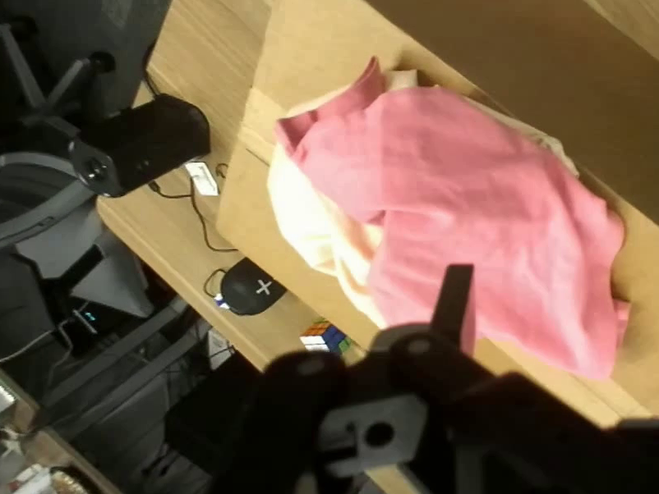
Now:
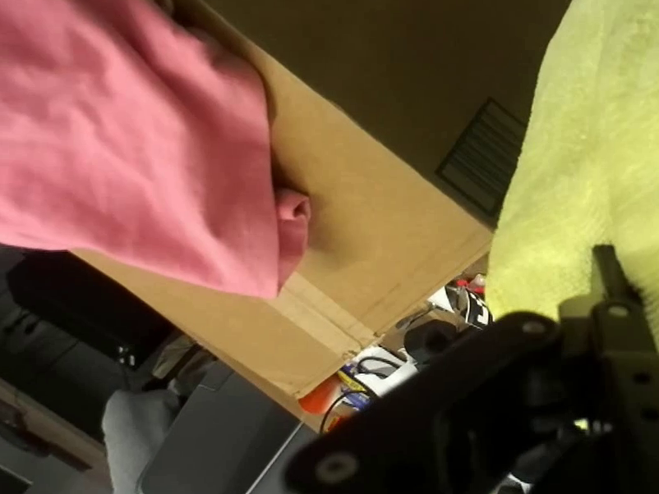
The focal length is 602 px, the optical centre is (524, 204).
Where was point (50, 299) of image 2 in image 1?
[200, 436]
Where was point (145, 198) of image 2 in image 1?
[542, 304]
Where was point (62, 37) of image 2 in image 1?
[539, 202]
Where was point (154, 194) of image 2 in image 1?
[548, 301]
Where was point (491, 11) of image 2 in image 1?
out of view
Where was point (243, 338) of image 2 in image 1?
hidden
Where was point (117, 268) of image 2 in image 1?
hidden
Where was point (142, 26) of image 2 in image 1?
[572, 193]
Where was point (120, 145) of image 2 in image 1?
[538, 268]
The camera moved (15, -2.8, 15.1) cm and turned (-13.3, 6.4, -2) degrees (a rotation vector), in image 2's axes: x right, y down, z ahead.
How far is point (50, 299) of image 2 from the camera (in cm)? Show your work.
In image 1: (200, 436)
Lens distortion: small
Without the rotation = (200, 436) rotated by (13.3, -6.4, 2) degrees = (124, 284)
Disparity in x = 124 − 50 = 74 px
Pixels from centre = 124 − 524 = -400 px
Depth = (focal length × move right − pixels from centre × move ahead) / disparity = (602 × 15 − (-400) × 15.1) / 74 = (9030 − (-6040)) / 74 = 15070 / 74 = 203.6 cm
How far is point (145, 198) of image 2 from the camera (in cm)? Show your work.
In image 1: (542, 304)
Lens distortion: small
Without the rotation = (542, 304) rotated by (13.3, -6.4, 2) degrees = (473, 163)
Disparity in x = 473 − 145 = 328 px
Pixels from centre = 473 − 524 = -51 px
Depth = (focal length × move right − pixels from centre × move ahead) / disparity = (602 × 15 − (-51) × 15.1) / 328 = (9030 − (-770.1)) / 328 = 9800.1 / 328 = 29.9 cm
